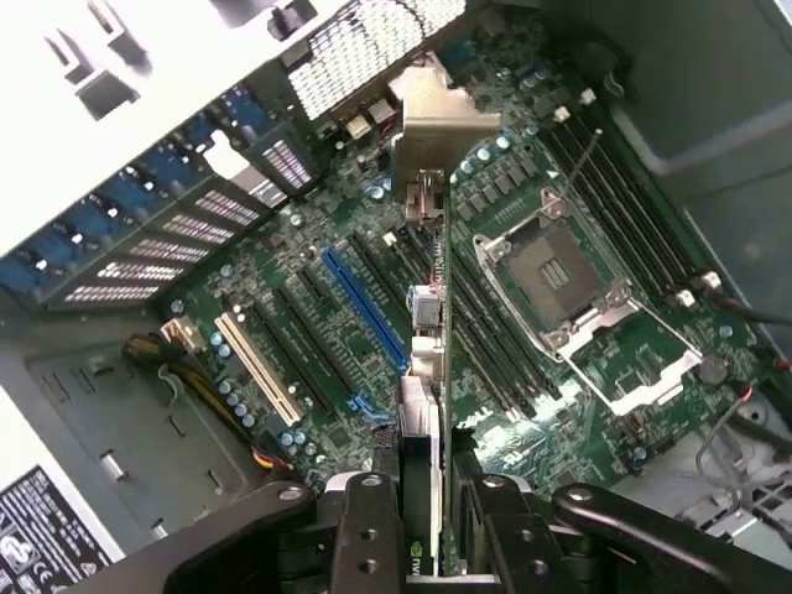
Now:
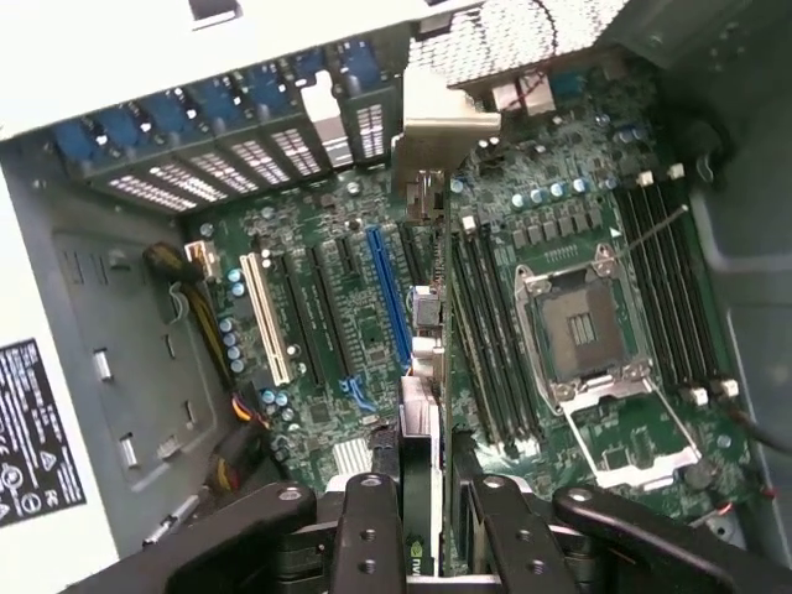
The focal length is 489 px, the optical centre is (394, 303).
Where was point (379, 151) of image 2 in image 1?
[306, 179]
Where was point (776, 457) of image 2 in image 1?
[779, 330]
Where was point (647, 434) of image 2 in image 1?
[651, 351]
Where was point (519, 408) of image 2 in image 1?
[522, 369]
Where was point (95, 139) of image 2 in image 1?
[35, 266]
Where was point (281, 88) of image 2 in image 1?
[184, 160]
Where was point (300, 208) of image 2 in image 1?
[254, 256]
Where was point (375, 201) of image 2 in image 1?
[321, 224]
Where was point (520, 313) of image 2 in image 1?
[491, 280]
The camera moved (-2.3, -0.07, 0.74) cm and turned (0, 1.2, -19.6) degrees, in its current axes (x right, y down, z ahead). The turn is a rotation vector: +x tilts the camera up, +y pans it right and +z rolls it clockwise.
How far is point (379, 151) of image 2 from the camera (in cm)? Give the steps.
Same point in image 1: (306, 179)
Lens distortion: small
Without the rotation = (306, 179) rotated by (0, -1.2, 19.6) degrees = (343, 154)
Parallax in x = 343 − 379 = -36 px
Pixels from centre = 343 − 394 = -51 px
Depth = (focal length × move right − pixels from centre × move ahead) ÷ parallax = (489 × (-2.3) − (-51) × 0.74) ÷ (-36) = (-1124.7 − (-37.74)) ÷ (-36) = -1086.96 ÷ (-36) = 30.2 cm
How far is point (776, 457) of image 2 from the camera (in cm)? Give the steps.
Same point in image 1: (779, 330)
Lens distortion: small
Without the rotation = (779, 330) rotated by (0, -1.2, 19.6) degrees = (732, 453)
Parallax in x = 732 − 776 = -44 px
Pixels from centre = 732 − 394 = 338 px
Depth = (focal length × move right − pixels from centre × move ahead) ÷ parallax = (489 × (-2.3) − 338 × 0.74) ÷ (-44) = (-1124.7 − 250.12) ÷ (-44) = -1374.82 ÷ (-44) = 31.2 cm
